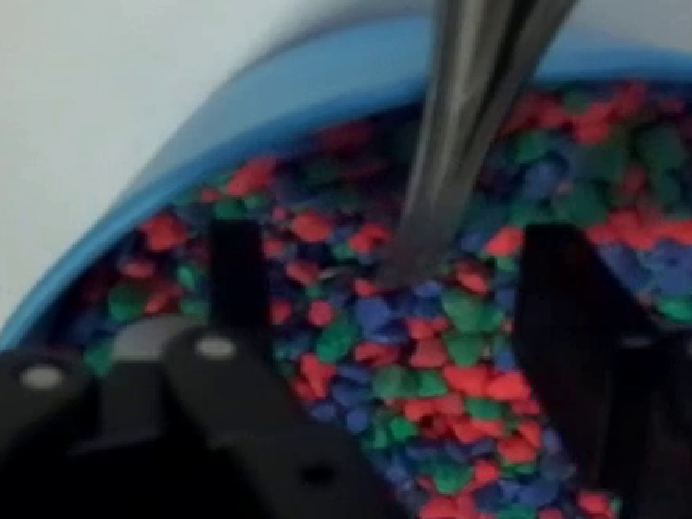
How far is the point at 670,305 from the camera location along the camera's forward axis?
0.731ft

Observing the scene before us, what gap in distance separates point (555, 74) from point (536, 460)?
0.12 metres

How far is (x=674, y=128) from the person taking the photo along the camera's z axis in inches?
6.99

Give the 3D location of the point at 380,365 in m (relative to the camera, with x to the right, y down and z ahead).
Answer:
(0.006, 0.020, 0.221)

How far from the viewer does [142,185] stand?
0.499 ft

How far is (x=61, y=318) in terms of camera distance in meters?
0.19

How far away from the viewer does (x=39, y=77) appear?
0.21 meters

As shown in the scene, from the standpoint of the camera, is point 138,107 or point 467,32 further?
point 138,107

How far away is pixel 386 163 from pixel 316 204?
0.01m

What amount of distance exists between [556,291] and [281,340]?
0.07 metres

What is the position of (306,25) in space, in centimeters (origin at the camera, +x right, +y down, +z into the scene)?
(-0.7, -4.3, 21.1)

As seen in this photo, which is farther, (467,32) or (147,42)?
(147,42)

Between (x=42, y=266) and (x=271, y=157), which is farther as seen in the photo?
(x=42, y=266)

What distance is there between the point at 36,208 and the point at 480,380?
9.4cm

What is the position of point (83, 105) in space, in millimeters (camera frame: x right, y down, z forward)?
(-50, -30, 214)

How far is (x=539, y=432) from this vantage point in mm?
237

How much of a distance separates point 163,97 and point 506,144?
0.227 ft

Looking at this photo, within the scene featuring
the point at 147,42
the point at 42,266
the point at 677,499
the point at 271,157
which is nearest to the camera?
the point at 677,499

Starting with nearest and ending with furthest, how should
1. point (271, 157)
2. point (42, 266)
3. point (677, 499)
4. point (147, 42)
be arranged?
point (677, 499)
point (271, 157)
point (147, 42)
point (42, 266)

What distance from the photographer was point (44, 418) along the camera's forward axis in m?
0.11

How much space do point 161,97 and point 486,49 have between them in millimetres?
105

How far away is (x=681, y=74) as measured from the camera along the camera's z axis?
14.8cm

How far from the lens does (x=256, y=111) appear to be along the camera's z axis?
0.16 m
